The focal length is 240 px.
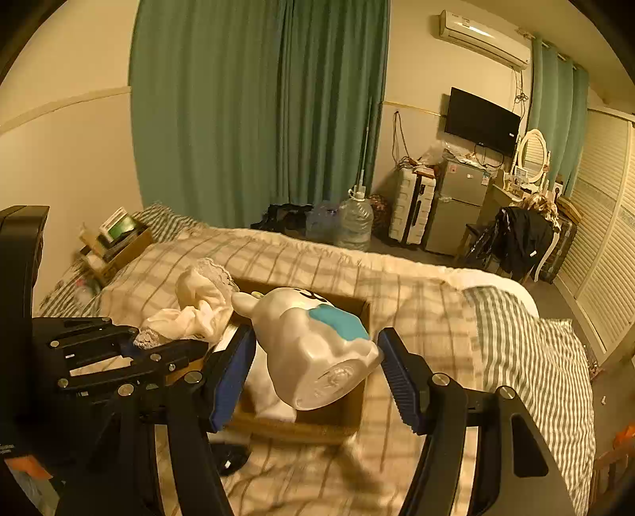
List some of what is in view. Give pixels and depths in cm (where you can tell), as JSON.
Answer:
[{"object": "cloth", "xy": [195, 306], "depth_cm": 15.2}, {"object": "bed stand water jugs", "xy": [355, 222]}]

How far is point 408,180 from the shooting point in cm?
164.9

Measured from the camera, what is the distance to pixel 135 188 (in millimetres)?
712

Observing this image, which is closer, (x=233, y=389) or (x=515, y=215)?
(x=233, y=389)

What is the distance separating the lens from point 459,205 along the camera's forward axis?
1.667 meters

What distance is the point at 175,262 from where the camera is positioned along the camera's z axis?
0.426 metres

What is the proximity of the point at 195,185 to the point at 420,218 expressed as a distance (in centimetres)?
159.6

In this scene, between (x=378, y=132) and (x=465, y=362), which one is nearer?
(x=465, y=362)

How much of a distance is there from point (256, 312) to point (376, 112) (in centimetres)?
223.4

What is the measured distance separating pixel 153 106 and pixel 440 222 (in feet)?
6.645

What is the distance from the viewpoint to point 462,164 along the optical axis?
4.960 feet

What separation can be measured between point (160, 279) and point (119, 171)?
59.8 centimetres

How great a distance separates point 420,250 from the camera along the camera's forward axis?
1959 millimetres

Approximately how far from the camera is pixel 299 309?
0.104 m

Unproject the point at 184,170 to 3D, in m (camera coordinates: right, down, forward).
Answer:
(-0.681, -0.490, 1.055)

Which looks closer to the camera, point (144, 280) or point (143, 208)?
point (144, 280)

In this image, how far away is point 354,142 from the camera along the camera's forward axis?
6.624 feet

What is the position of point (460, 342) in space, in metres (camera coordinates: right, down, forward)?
(0.218, 0.115, 0.315)
